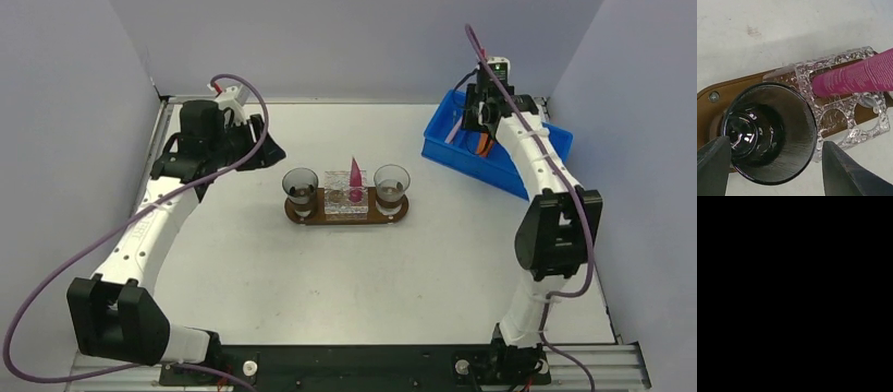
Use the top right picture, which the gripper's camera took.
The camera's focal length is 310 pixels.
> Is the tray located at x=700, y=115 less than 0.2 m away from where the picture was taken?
No
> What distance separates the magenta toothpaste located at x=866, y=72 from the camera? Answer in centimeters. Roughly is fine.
31 cm
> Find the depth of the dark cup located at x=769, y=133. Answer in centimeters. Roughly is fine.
31 cm
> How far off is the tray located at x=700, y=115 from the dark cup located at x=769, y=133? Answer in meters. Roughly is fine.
0.08 m
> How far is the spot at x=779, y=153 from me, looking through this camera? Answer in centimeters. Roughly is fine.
29 cm
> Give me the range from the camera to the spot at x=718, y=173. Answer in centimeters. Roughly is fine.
13 cm
